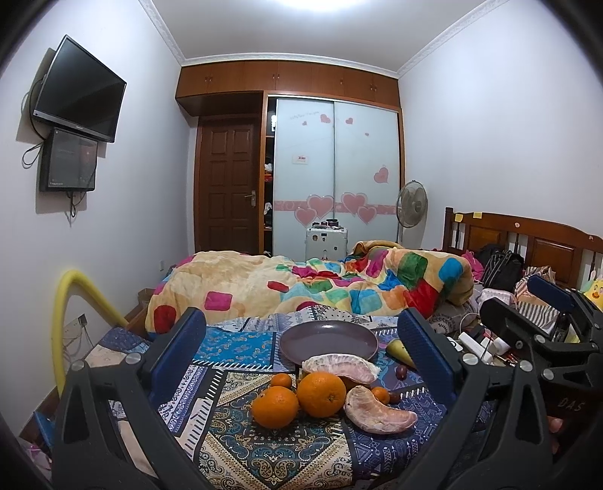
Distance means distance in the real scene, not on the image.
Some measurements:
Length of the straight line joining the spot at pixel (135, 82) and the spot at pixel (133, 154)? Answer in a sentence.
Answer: The distance is about 0.61 meters.
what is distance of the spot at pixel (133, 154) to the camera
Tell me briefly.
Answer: Maybe 1.35 meters.
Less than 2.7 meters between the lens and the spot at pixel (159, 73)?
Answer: Yes
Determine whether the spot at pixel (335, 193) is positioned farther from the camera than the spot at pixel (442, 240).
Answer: Yes
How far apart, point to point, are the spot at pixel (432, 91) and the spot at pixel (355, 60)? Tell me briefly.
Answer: About 0.97 meters, straight-line.
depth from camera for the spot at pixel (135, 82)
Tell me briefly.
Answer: Roughly 1.09 meters.
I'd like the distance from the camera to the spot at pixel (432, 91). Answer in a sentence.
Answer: I'd estimate 1.58 meters.
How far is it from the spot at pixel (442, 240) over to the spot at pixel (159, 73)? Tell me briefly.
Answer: About 3.00 meters, straight-line.
